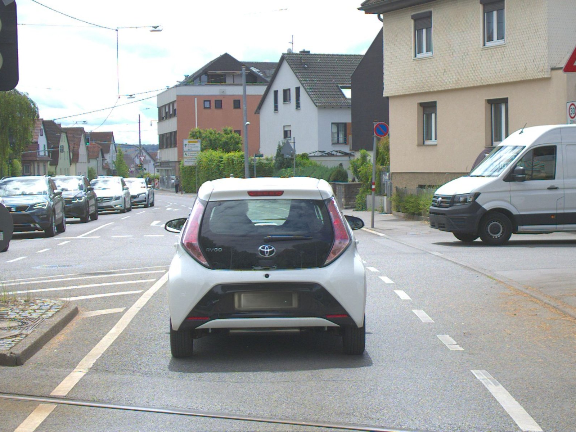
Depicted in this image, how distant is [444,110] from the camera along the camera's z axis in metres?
39.4

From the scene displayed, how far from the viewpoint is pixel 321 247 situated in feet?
31.1

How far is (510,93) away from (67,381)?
28.1 meters

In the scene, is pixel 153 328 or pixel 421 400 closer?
pixel 421 400

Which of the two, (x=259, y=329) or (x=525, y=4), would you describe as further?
(x=525, y=4)

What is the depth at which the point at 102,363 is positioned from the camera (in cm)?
1006

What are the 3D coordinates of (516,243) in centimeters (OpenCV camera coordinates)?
(471, 56, 2548)

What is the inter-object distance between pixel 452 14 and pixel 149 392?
30.7 metres

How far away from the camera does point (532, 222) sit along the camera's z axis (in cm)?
2567

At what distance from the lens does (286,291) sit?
9386mm

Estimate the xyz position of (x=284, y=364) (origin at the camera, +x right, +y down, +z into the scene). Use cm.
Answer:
(-3, 119, 991)

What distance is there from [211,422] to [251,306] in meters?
1.76

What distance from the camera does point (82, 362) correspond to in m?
10.1

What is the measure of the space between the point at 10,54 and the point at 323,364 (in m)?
5.39

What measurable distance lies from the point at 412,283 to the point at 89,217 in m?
26.2

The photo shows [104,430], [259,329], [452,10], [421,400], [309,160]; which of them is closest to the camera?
[104,430]

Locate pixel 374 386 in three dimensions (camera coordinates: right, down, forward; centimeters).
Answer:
(63, 123, 897)

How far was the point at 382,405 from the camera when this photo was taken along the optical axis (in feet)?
26.7

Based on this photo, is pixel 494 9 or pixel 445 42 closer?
pixel 494 9

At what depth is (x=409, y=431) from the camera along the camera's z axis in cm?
753

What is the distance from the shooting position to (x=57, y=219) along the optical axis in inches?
1236

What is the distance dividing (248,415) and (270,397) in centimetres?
53

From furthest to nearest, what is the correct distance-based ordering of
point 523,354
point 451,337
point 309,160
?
point 309,160 > point 451,337 > point 523,354
